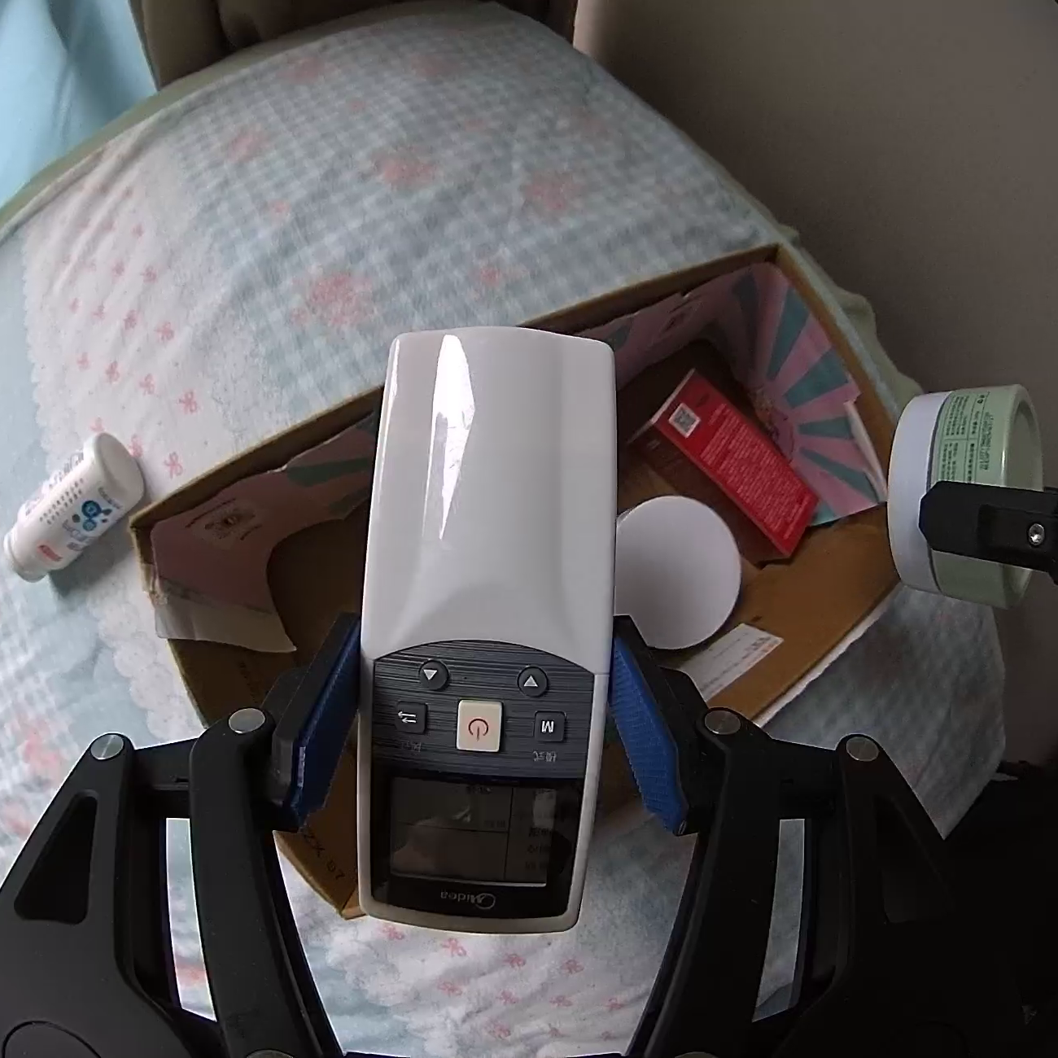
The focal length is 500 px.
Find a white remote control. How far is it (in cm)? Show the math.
Location: (487, 522)
Edges: (360, 625), (611, 635)
Apparent span = √((611 − 360)² + (635 − 625)²) = 251 px
Real span ≈ 5.4 cm
Distance from the camera = focal length × real span / apparent span = 500 × 5.4 / 251 = 10.8 cm
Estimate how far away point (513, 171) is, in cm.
32.2
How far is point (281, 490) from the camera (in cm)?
19.8
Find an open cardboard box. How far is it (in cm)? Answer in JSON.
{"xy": [824, 644], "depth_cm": 17.0}
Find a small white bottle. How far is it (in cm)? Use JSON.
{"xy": [72, 509], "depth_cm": 22.0}
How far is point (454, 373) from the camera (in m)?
0.11
